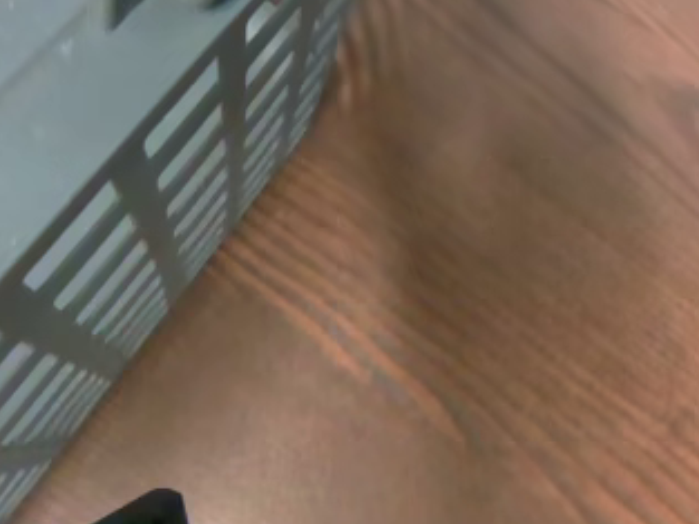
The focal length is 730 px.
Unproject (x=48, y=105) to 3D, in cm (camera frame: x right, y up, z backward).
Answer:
(-3.9, 2.1, -10.5)

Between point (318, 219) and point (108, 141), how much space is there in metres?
0.286

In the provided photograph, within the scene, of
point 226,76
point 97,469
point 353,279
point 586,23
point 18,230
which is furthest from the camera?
point 586,23

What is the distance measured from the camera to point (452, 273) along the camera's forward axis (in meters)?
0.389

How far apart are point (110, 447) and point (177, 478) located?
1.30 inches

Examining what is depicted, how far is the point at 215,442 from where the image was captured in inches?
14.04

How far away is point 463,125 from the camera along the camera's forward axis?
415 mm

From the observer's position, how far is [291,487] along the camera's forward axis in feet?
1.158

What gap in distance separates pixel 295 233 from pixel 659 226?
0.693 feet

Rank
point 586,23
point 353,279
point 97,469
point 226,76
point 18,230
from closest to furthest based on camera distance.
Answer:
point 18,230 → point 226,76 → point 97,469 → point 353,279 → point 586,23

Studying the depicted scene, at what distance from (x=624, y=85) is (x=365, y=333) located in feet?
0.744

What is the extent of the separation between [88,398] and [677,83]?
0.378m

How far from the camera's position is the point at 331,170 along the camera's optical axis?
40.0 cm

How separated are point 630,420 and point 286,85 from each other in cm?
25.9

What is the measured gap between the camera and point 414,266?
389mm

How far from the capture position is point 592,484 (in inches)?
14.31

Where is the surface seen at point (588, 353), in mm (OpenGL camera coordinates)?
(131, -50, -383)

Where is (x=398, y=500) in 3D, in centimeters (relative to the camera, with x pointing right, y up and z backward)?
(2.5, -11.7, -35.5)

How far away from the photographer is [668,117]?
43.1 cm

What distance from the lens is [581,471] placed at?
36.5cm

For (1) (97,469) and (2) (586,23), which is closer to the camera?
(1) (97,469)

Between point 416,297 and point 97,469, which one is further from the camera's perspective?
point 416,297

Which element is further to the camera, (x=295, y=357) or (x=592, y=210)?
(x=592, y=210)
